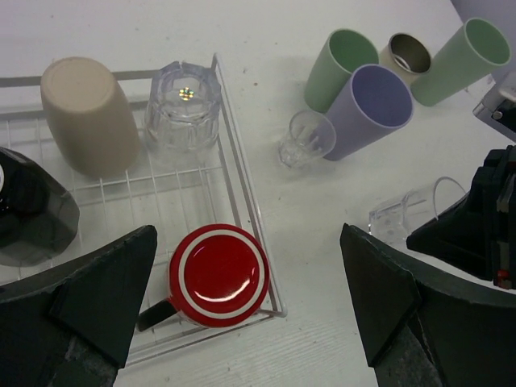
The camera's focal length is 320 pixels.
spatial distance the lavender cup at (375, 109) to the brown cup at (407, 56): 16 cm
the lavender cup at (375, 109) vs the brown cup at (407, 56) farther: the brown cup
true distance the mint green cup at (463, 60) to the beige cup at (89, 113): 51 cm
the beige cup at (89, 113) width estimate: 7 cm
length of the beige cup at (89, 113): 12 cm
